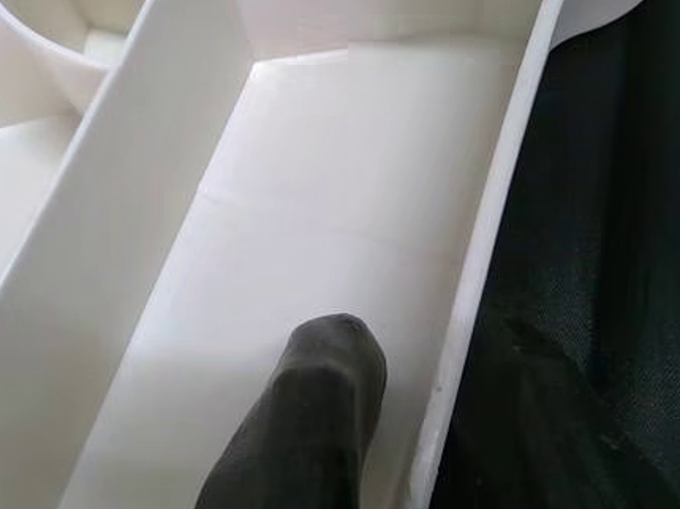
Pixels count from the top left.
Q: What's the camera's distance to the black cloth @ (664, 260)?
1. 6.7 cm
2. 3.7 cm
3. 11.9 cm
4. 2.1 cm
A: 3
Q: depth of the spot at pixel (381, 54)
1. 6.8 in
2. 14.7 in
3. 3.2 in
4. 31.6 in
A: 1
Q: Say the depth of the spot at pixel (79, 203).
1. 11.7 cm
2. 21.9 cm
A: 1
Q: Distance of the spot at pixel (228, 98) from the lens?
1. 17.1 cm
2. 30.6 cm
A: 1
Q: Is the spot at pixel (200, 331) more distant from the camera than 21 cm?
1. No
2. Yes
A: 1
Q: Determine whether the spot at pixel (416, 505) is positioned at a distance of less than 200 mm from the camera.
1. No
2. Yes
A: 2
